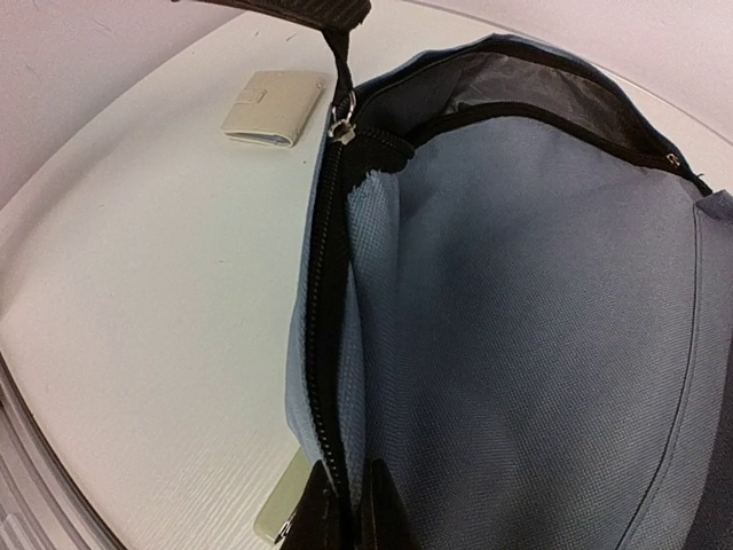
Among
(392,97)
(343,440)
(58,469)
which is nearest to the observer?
(343,440)

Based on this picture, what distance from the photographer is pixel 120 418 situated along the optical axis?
24.2 centimetres

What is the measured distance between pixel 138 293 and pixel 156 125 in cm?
22.6

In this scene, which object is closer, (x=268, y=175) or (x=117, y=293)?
(x=117, y=293)

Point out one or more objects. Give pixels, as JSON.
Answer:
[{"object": "bag", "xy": [527, 288]}, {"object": "zipper slider", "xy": [340, 125]}]

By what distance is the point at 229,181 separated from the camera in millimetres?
341

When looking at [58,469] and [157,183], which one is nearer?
[58,469]

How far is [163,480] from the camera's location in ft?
0.724

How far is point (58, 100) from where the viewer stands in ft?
1.279

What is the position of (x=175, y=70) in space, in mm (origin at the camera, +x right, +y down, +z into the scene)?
(-255, -287, 461)

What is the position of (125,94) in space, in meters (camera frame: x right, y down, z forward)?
(-0.328, -0.256, 0.450)

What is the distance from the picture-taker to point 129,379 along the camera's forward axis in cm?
25.6

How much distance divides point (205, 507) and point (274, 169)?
11.02 inches

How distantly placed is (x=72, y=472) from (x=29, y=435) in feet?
0.185

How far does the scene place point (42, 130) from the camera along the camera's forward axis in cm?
39.1

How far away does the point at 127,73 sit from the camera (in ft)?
1.509

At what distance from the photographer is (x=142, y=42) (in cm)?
45.0

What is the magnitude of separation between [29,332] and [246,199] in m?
0.250
